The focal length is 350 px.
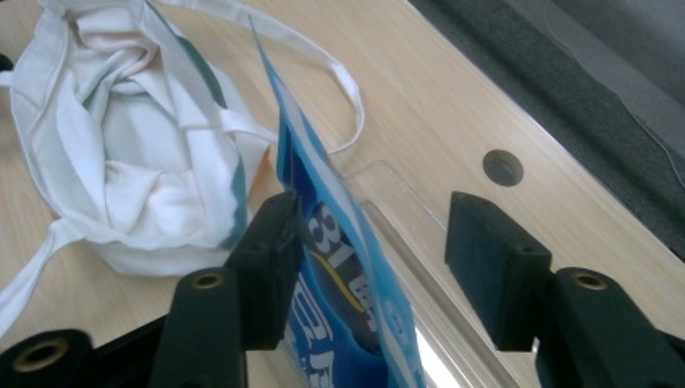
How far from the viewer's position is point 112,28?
0.388 metres

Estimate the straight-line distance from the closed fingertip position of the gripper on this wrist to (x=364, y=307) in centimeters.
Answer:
4.8

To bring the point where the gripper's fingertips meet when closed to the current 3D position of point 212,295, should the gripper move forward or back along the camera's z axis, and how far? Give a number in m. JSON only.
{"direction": "back", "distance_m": 0.051}

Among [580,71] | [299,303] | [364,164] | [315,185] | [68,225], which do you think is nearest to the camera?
[315,185]

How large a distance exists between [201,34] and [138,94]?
4.64 inches

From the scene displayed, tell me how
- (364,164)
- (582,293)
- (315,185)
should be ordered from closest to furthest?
(582,293) → (315,185) → (364,164)

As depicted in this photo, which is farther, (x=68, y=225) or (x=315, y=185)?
(x=68, y=225)

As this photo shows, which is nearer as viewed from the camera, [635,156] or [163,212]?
[163,212]

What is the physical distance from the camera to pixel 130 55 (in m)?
0.398

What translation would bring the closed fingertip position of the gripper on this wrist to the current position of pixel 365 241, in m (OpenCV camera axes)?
(-0.001, 0.008, -0.001)

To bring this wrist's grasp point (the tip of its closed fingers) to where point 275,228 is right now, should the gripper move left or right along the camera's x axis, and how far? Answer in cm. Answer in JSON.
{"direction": "left", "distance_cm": 2.4}

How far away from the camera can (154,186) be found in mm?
320

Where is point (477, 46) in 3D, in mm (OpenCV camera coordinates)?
(489, -534, 1262)

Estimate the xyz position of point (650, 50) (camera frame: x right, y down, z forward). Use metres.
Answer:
(1.166, -0.541, 1.321)

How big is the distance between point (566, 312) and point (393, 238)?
0.305 m

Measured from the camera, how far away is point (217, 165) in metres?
0.329

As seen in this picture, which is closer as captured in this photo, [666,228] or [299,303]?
[299,303]

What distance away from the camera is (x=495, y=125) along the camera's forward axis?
43.3 centimetres

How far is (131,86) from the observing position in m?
0.393

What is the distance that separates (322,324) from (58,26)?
16.92 inches

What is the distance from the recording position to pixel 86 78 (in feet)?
1.221

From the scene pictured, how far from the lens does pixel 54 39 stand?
369mm

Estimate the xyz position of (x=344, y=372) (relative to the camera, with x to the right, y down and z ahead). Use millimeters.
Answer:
(1, 81, 158)

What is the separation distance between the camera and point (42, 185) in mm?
304

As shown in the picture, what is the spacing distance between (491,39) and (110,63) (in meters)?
1.276

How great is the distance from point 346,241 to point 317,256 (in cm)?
3.0

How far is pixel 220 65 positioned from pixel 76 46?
0.152 m
